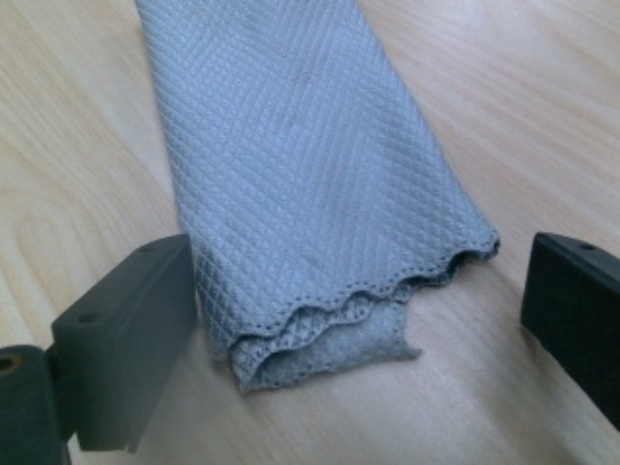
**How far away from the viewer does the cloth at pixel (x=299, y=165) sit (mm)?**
112 mm.

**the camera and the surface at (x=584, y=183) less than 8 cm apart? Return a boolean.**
false

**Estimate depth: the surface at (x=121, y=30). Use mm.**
158 mm, roughly.

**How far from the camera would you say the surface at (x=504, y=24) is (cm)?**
About 15.2 cm.

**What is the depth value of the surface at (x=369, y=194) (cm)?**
It's 11.0 cm away.

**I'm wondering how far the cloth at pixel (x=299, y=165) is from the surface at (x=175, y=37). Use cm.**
I get 6.6 cm.

